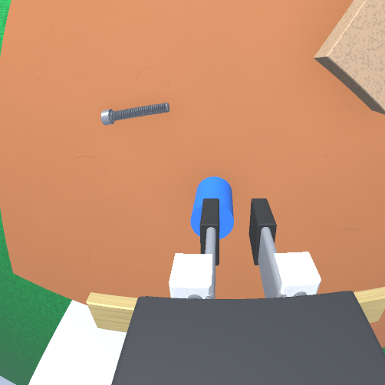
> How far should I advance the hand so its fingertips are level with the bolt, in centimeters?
6.0
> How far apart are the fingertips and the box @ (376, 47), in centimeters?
15.5
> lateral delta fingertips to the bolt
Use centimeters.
left 7.5
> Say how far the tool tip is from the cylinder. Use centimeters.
4.3
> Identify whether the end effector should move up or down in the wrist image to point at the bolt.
up
